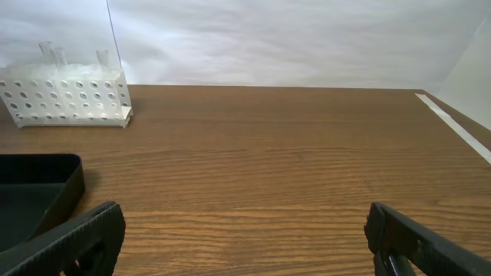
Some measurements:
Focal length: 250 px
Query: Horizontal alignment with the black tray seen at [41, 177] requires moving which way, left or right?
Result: left
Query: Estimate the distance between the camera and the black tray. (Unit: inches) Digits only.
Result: 12.3
